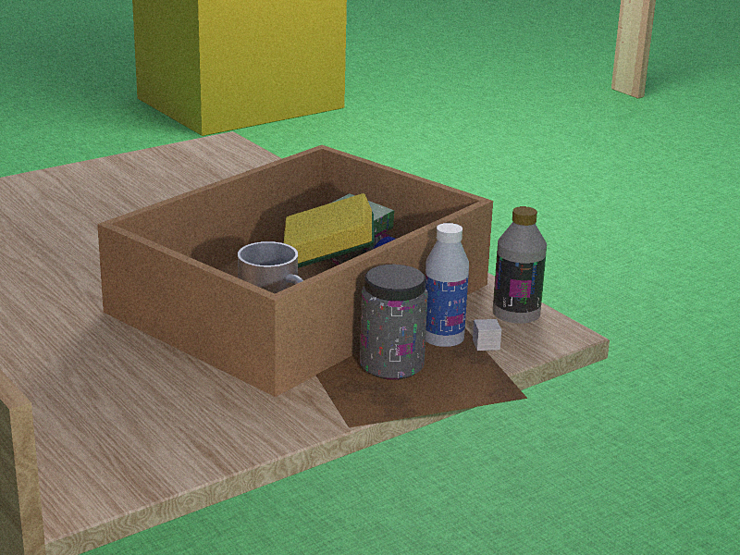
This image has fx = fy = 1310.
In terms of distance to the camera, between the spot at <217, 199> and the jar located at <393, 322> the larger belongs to the spot at <217, 199>.
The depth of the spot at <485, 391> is 4.9 feet.
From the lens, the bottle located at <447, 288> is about 5.1 feet away.
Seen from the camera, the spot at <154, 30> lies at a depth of 13.8 feet.
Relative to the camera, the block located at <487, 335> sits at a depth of 5.1 feet.
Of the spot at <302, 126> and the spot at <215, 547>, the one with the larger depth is the spot at <302, 126>.
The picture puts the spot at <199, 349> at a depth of 5.0 feet.
